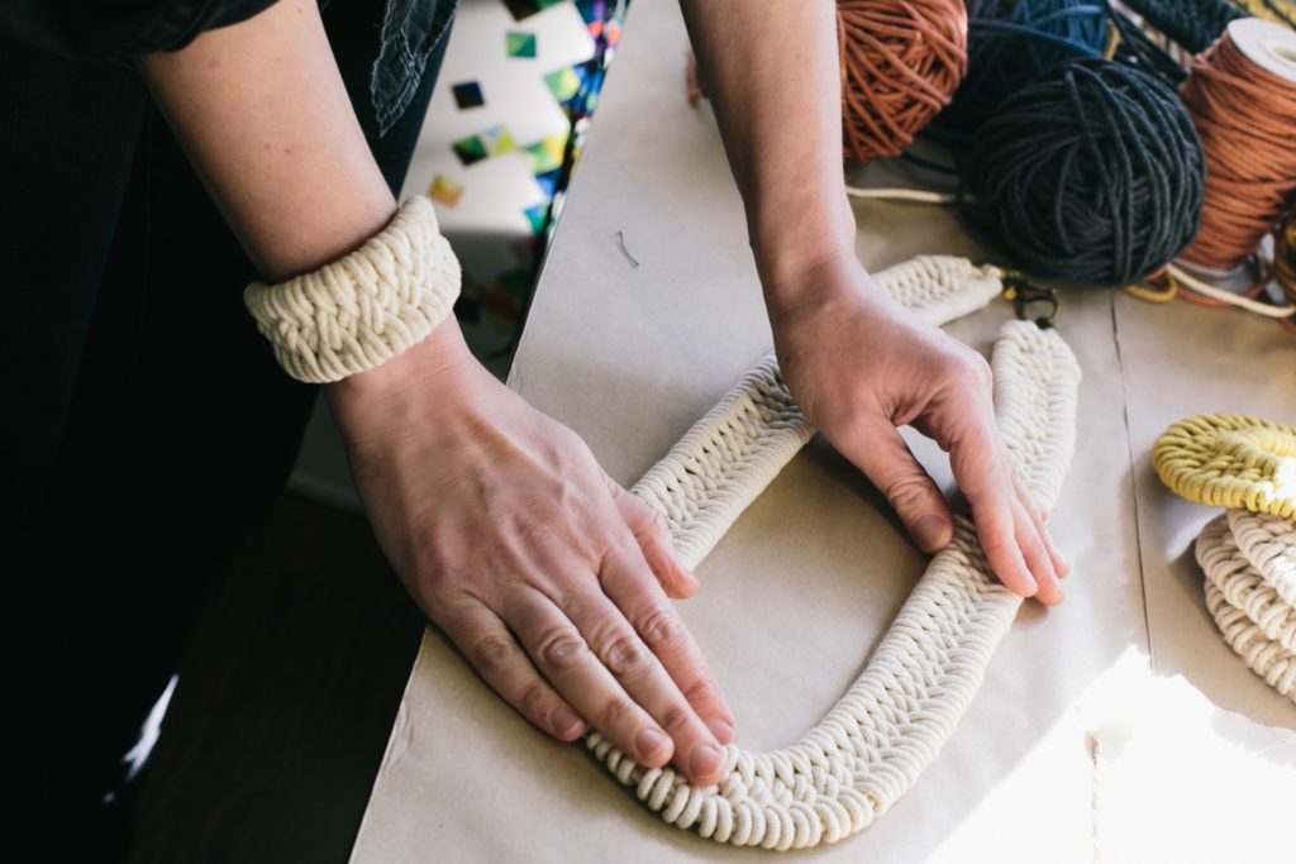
### Depth of the navy blue yarn ball at (1087, 175) from the viewer? Answer in inches. Roughly is fine. Leave out the unit.
32

### Depth of the woven rope coil at (927, 619) from the viewer? Answer in inches. Roughly is fine. Leave out the unit.
27

### Depth of the surface at (1104, 405) from the viewer? Answer in inches. Roughly is fine. Leave out the unit.
32

### Depth of the woven cuff bracelet at (361, 300) from the viewer? Answer in inches. Roughly is fine. Leave out the unit.
24

